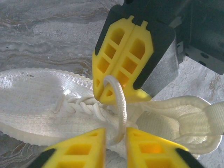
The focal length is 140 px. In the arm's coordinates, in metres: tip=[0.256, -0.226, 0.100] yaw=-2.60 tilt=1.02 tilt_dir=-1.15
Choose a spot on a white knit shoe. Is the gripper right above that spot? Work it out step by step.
White knit shoe: pixel (35, 98)
Going straight down, the gripper lands at: (115, 135)
Offset right in the picture ≈ -0.081 m
Offset up in the picture ≈ 0.049 m
Picture right, in the arm's axes = (cos(yaw), sin(yaw)) = (cos(-2.60), sin(-2.60)) = (-0.857, -0.516)
Picture up, in the arm's axes = (-sin(yaw), cos(yaw)) = (0.516, -0.857)
Move = offset right · picture right + offset up · picture up = -0.081 · (-0.857, -0.516) + 0.049 · (0.516, -0.857) = (0.095, 0.000) m
New position = tip + move = (0.256, -0.226) + (0.095, 0.000) = (0.351, -0.226) m
Distance to move = √(0.095² + 0.000²) = 0.095 m
Lined up (within 0.02 m)? 0.095 ≥ 0.02, so no
